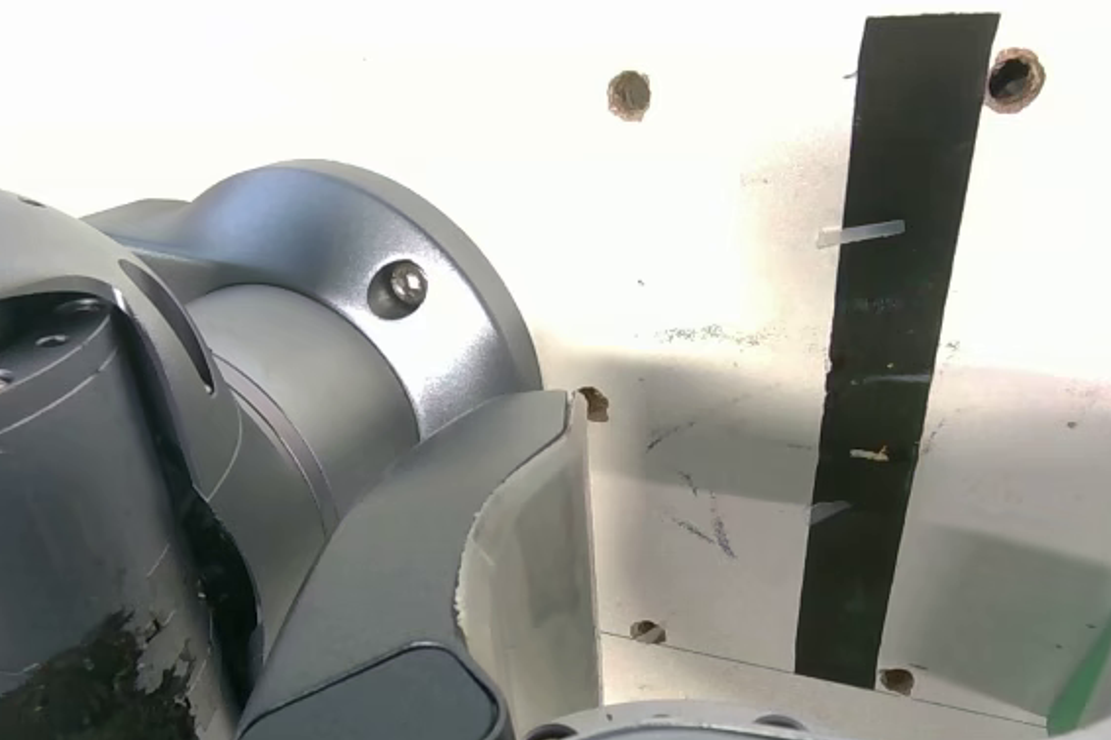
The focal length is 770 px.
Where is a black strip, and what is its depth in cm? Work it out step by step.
Position in the image: (898, 354)
Edges: (831, 332), (937, 352)
Apparent size = sqrt((937 - 831)^2 + (352 - 332)^2) = 108 px
Real size ≈ 2.1 cm
Depth = focal length * real size / apparent size = 770 * 2.1 / 108 = 15.0 cm
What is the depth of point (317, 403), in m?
0.152
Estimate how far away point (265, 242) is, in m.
0.168
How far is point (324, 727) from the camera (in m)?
0.068
